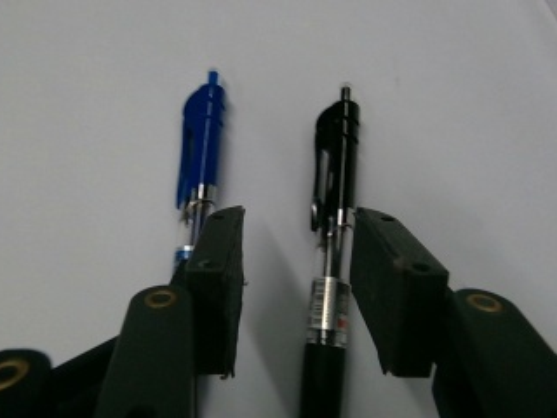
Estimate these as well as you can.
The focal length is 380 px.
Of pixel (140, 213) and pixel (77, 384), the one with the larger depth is pixel (140, 213).
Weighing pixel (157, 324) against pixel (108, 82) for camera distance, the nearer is pixel (157, 324).
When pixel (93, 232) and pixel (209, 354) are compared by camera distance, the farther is pixel (93, 232).
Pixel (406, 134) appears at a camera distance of 14.7cm.
